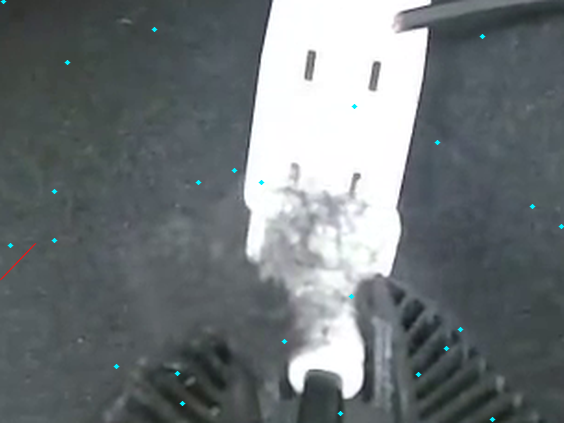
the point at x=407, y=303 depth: 123 millimeters
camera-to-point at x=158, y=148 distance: 181 millimeters
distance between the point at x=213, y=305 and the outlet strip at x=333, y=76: 72 millimeters
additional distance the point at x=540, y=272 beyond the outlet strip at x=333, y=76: 40 millimeters
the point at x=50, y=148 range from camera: 183 millimeters
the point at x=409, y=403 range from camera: 104 millimeters
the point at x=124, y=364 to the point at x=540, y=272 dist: 101 millimeters
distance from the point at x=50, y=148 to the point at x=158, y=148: 22 millimeters
